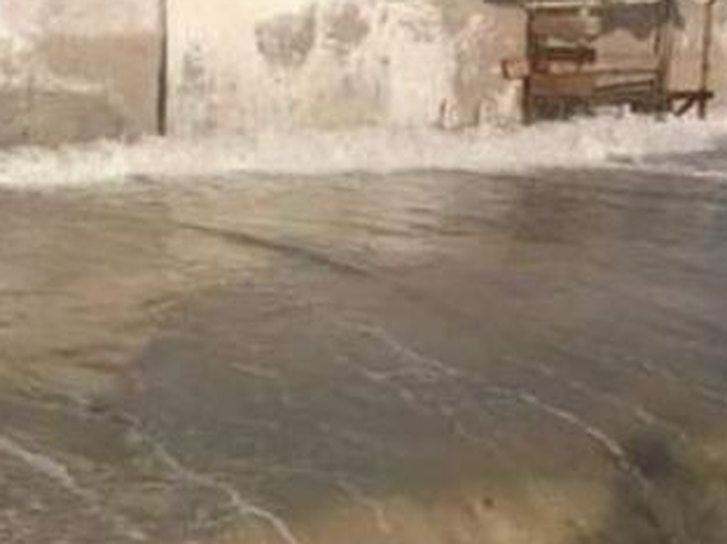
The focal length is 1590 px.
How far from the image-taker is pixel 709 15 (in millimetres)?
26751

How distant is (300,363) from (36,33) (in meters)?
9.06

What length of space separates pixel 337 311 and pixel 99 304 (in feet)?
5.29

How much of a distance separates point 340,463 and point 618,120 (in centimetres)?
1788

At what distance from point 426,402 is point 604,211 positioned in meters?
8.31

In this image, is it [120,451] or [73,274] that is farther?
[73,274]

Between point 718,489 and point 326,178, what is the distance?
35.5 feet

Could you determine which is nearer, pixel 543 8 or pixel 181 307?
pixel 181 307

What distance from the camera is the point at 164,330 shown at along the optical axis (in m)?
9.99

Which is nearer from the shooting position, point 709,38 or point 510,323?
point 510,323

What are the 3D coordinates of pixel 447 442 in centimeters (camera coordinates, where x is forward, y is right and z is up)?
(791, 41, -83)

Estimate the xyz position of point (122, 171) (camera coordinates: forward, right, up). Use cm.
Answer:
(1755, -267, 112)

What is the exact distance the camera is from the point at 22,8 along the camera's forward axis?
56.1 ft

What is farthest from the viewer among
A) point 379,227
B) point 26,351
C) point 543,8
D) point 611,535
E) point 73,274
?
point 543,8

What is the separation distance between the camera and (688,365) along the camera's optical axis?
9835mm

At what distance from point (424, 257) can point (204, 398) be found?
4.89 metres

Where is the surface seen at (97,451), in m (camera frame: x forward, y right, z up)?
(7.40, -1.24, -0.84)

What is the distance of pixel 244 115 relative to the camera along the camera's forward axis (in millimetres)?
19787

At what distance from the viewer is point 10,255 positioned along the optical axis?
12.2 metres

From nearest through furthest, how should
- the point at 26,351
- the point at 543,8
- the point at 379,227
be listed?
1. the point at 26,351
2. the point at 379,227
3. the point at 543,8

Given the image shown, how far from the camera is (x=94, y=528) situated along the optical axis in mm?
6402

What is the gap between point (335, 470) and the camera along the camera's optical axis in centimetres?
737

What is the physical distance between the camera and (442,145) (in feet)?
70.7
